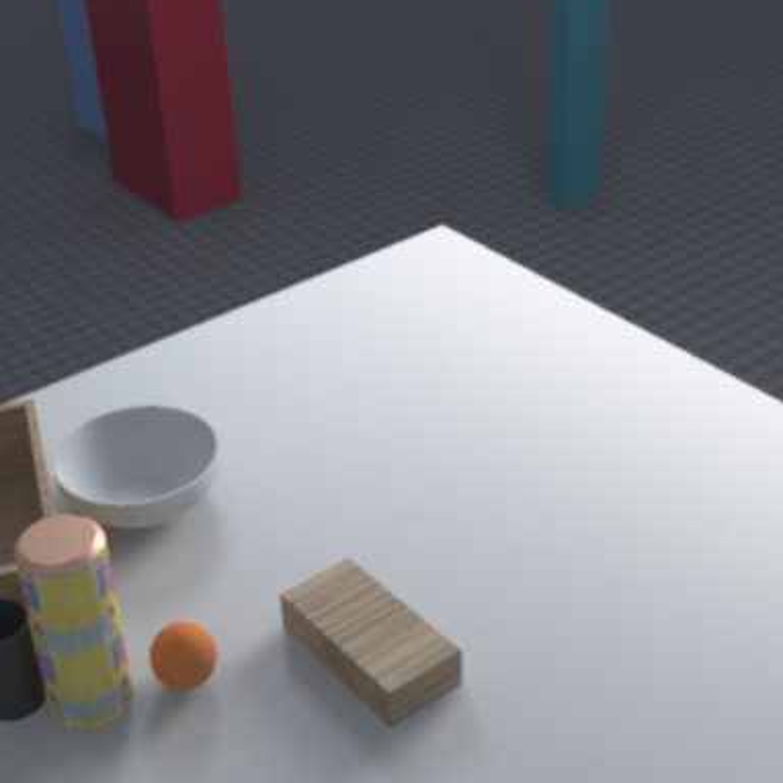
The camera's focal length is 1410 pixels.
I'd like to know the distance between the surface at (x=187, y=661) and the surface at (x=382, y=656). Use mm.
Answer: ~120 mm.
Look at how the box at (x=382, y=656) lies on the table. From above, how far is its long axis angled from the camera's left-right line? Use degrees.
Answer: ~51°.
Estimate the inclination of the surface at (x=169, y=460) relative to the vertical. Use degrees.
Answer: ~56°.
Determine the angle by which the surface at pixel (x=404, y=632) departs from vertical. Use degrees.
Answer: ~90°.
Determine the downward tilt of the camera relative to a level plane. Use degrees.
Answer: ~34°.
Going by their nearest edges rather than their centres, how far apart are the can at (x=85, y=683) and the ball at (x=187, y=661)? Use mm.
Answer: ~14 mm.
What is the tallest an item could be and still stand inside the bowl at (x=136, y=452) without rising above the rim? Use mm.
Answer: ~44 mm.
